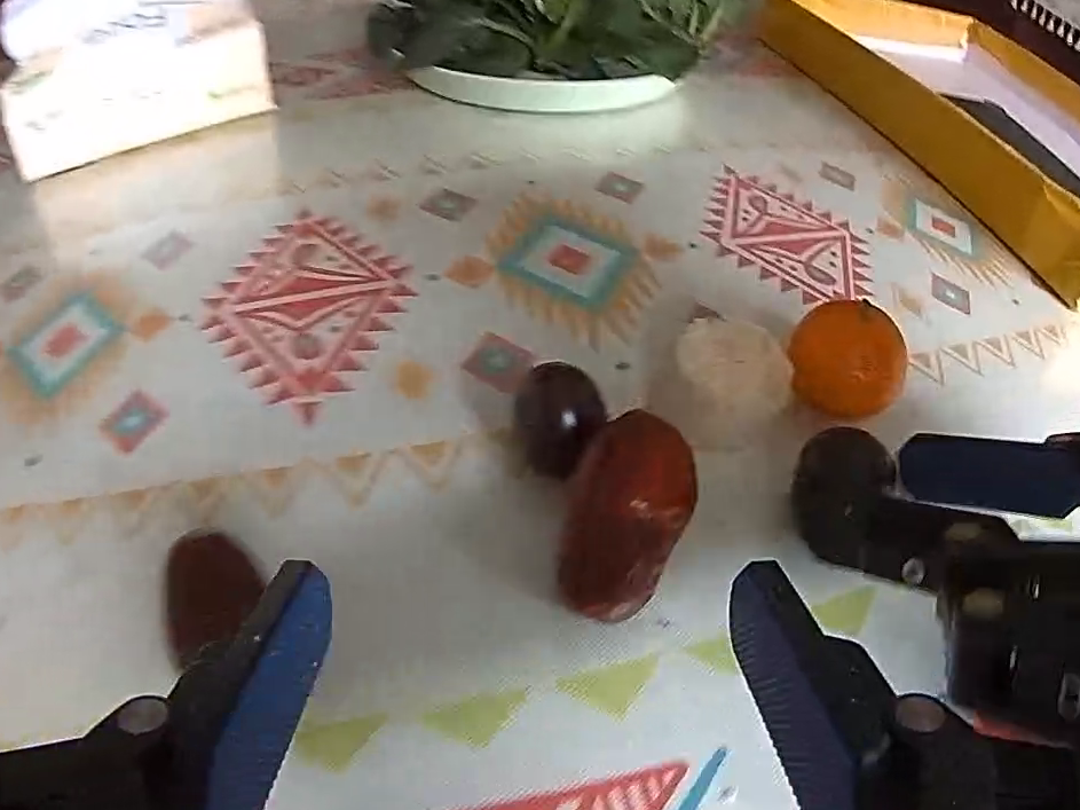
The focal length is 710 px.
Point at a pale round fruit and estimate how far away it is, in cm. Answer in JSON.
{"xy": [732, 364], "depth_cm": 17.9}
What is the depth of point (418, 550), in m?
0.165
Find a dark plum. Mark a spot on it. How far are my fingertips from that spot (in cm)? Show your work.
Where the fingertips would meet: at (529, 568), depth ≈ 13.1 cm
Dark plum: at (560, 416), depth ≈ 17.0 cm
Ahead = object depth − fingertip depth = 17.0 − 13.1 = 3.9 cm
Right of the fingertips ≈ 0.7 cm
Down from the fingertips ≈ -2.7 cm
Distance = √(ahead² + right² + down²) = √(3.9² + 0.7² + (-2.7)²) = 4.8 cm
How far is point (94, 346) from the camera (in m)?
0.207
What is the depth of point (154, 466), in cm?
17.6
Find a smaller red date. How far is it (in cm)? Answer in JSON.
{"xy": [209, 599], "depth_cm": 12.6}
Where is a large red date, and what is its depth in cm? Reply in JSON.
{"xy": [629, 513], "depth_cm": 14.7}
